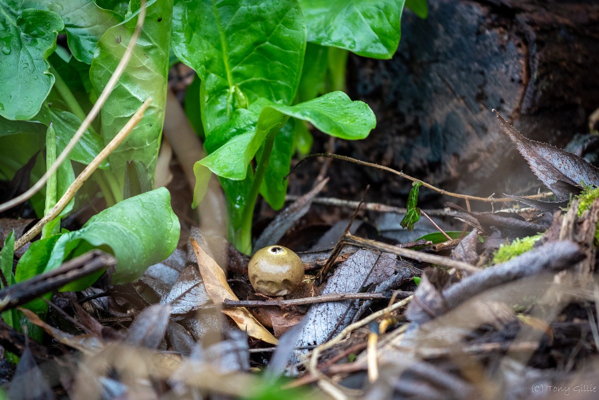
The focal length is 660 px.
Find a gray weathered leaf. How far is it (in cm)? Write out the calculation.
Location: (344, 309)
Endpoints: (305, 345), (375, 252)
Size in pixels = sqrt((375 - 305)^2 + (345 - 252)^2) = 116 px
Actual size ≈ 4.1 cm
Depth = focal length * actual size / size in pixels = 660 * 4.1 / 116 = 23.3 cm
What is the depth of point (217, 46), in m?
0.28
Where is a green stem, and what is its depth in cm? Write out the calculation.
Location: (254, 193)
Endpoints: (239, 251), (285, 118)
Size in pixels = sqrt((285 - 239)^2 + (251 - 118)^2) = 141 px
Actual size ≈ 6.1 cm
Depth = focal length * actual size / size in pixels = 660 * 6.1 / 141 = 28.6 cm
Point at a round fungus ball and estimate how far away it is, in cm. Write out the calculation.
Location: (275, 270)
Endpoints: (248, 270), (303, 270)
Size in pixels = 303 - 248 = 55 px
Actual size ≈ 2.0 cm
Depth = focal length * actual size / size in pixels = 660 * 2.0 / 55 = 24.0 cm
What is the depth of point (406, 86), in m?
0.34
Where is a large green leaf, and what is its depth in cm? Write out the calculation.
Location: (271, 122)
Endpoints: (194, 171), (366, 106)
Size in pixels = sqrt((366 - 194)^2 + (171 - 106)^2) = 184 px
Actual size ≈ 6.7 cm
Depth = focal length * actual size / size in pixels = 660 * 6.7 / 184 = 24.0 cm
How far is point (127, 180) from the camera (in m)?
0.27
